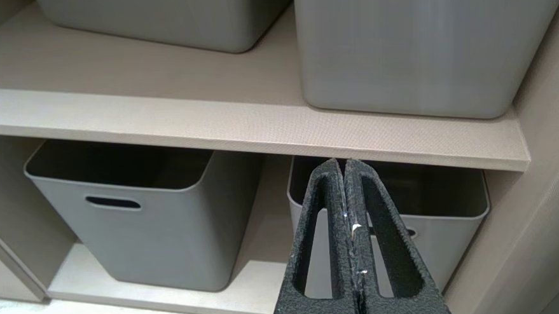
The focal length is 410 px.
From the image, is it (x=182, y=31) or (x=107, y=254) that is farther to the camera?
(x=107, y=254)

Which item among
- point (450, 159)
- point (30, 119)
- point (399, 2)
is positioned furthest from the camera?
point (30, 119)

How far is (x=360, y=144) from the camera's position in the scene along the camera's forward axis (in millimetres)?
440

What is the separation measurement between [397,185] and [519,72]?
416mm

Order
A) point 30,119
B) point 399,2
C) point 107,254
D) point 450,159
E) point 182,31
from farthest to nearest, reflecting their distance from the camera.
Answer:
point 107,254 > point 182,31 > point 30,119 > point 450,159 > point 399,2

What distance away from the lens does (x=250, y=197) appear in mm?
879

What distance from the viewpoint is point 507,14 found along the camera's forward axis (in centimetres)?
36.0

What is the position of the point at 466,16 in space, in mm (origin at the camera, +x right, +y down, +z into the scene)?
(168, -126, 367)

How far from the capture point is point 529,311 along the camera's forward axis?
19.64 inches

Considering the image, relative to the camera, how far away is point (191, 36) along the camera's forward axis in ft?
1.904

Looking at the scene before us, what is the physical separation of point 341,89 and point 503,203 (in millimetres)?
235

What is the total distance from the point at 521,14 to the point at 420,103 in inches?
4.95

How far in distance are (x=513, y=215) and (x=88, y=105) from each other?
20.09 inches

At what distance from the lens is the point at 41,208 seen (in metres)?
0.767

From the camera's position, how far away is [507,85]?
41.1 centimetres

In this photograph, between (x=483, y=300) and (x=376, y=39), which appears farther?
(x=483, y=300)

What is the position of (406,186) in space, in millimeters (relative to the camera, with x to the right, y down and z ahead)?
(245, 57, 781)

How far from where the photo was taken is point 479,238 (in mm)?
530

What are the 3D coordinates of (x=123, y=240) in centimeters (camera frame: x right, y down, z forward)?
(-24.9, 13.5, 67.2)

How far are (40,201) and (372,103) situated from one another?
62.8 centimetres

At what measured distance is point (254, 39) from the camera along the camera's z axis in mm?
576

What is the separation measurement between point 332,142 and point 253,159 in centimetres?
44.8

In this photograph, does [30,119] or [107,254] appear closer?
[30,119]
